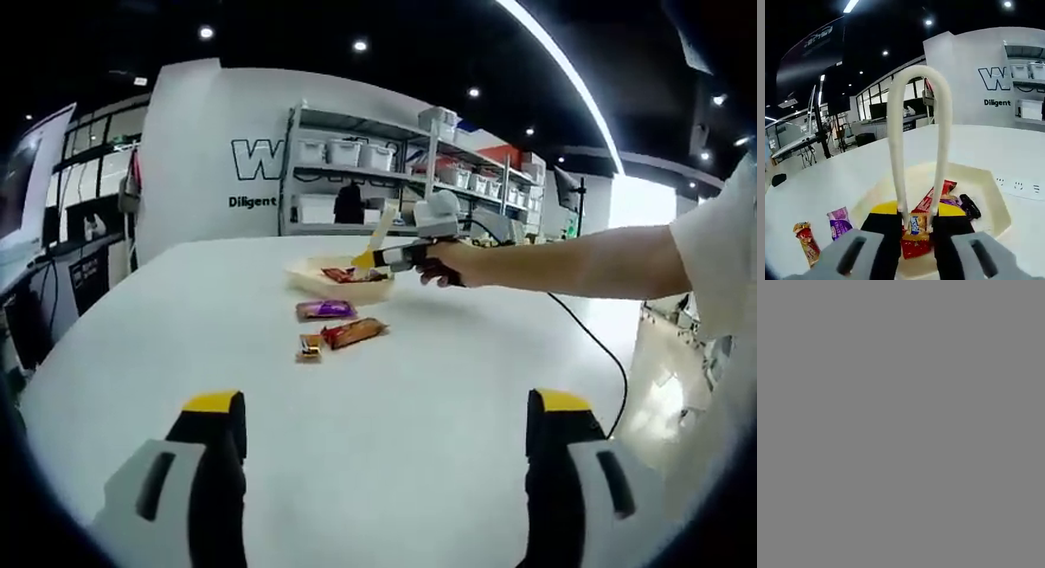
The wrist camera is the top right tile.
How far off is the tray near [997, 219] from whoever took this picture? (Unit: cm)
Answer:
9.1 centimeters.
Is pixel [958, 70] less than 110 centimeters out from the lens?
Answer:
No.
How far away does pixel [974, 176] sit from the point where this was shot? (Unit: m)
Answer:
0.179 meters.
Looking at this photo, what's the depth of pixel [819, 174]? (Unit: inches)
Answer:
13.5 inches.
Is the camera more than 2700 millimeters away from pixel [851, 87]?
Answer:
Yes.
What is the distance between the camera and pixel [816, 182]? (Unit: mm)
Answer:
290 millimeters.
